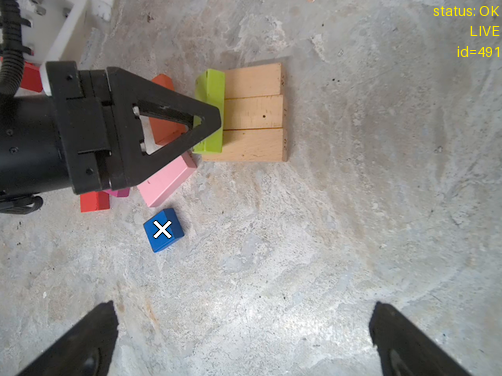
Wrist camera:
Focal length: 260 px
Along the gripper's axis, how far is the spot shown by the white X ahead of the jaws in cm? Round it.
14
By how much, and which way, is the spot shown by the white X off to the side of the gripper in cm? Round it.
left by 7
